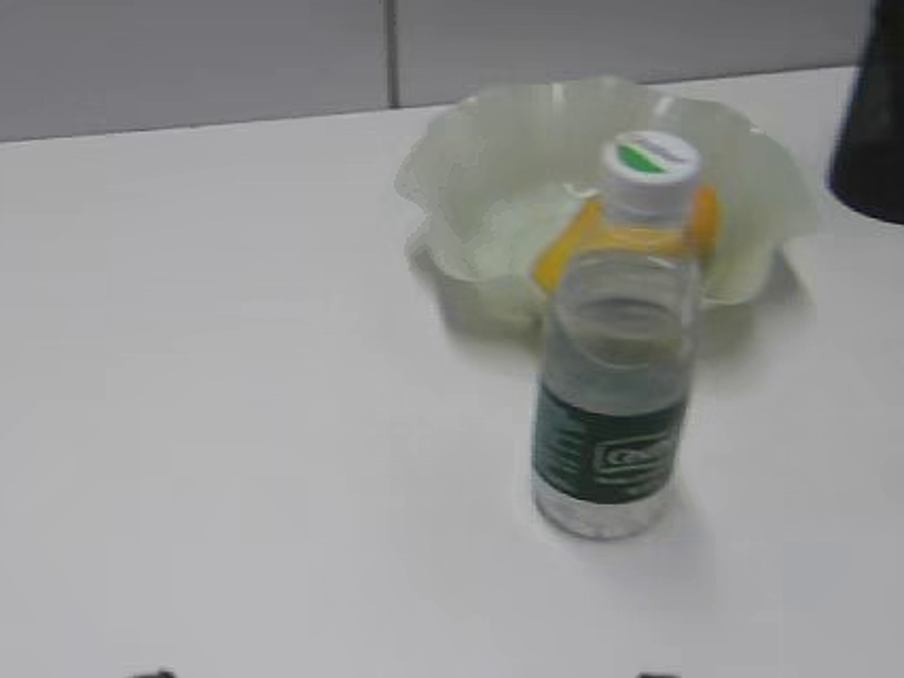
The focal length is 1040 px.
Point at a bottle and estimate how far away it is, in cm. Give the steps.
Position in the image: (619, 344)
Edges: (548, 325), (693, 343)
Size in pixels = √((693 − 548)² + (343 − 325)²) = 146 px
Actual size ≈ 5.3 cm
Distance from the camera = focal length × actual size / size in pixels = 1040 × 5.3 / 146 = 37.8 cm
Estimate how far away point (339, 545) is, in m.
0.452
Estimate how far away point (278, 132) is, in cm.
69.3
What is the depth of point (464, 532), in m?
0.455
